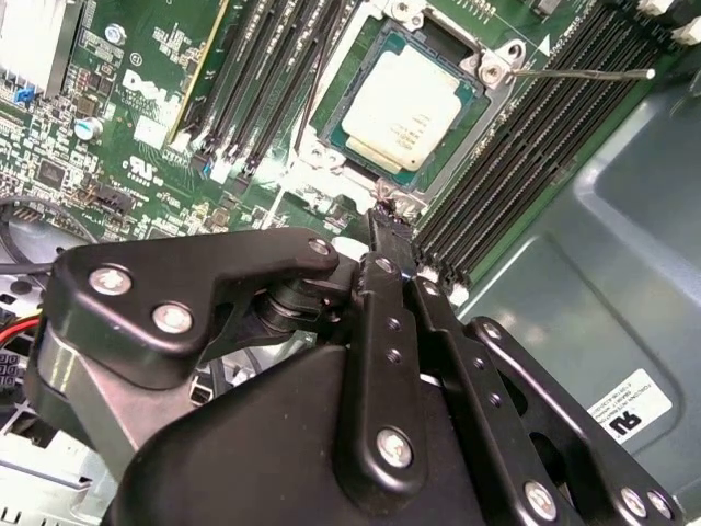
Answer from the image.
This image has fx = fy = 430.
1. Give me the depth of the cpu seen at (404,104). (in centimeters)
About 18.8 cm
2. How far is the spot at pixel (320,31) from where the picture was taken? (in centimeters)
About 18.0 cm
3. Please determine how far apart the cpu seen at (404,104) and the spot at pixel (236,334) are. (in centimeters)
About 13.1 cm
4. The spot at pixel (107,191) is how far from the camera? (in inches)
About 8.4 in
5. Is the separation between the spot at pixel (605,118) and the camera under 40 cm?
Yep
